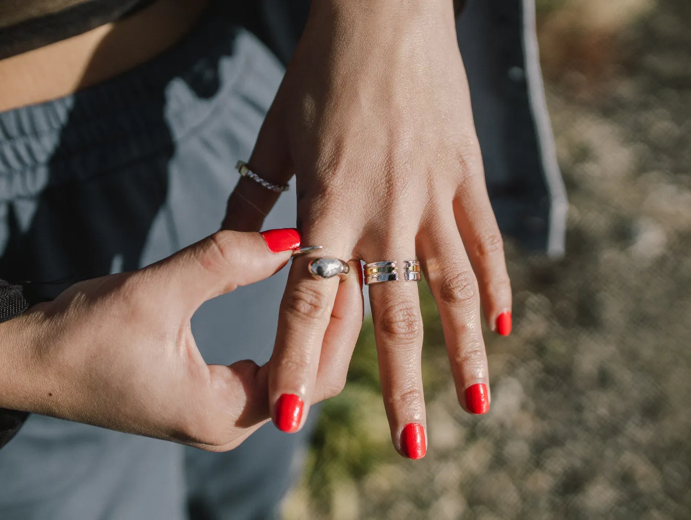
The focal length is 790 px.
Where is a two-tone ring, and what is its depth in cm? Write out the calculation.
Position in the image: (392, 272)
Opposite edges: (365, 273), (419, 269)
Apparent size = √((419 - 365)² + (273 - 269)²) = 54 px
Physical size ≈ 2.0 cm
Depth = focal length · physical size / apparent size = 790 · 2.0 / 54 = 29.3 cm
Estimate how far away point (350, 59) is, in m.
0.296
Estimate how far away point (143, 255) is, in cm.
32.5
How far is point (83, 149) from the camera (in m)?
0.310
